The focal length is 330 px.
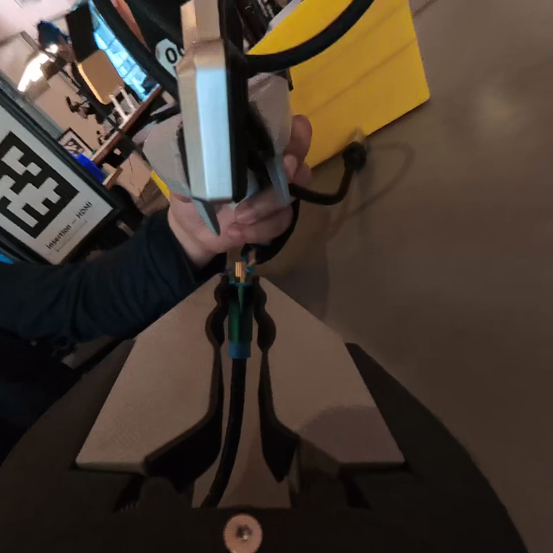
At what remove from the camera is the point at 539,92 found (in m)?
0.253

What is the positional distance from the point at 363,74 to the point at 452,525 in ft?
1.056

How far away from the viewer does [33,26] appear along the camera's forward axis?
4.493 meters

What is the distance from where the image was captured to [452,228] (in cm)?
21.6

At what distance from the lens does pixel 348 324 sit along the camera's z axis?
210 millimetres

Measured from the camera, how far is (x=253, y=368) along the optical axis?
231 millimetres

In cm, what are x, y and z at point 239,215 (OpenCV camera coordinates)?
(-2.7, -3.8, 22.2)

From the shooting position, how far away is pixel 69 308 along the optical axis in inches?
15.41

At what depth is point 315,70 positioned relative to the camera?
0.988 feet

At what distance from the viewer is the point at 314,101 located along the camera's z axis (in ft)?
1.040

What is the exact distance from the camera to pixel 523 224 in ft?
0.626

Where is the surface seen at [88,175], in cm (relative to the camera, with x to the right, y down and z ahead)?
(-39.4, -20.4, 66.7)

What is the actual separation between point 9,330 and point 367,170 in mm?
466

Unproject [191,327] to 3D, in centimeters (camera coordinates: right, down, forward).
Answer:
(-2.7, 1.6, 9.8)

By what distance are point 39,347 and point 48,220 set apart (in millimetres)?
368
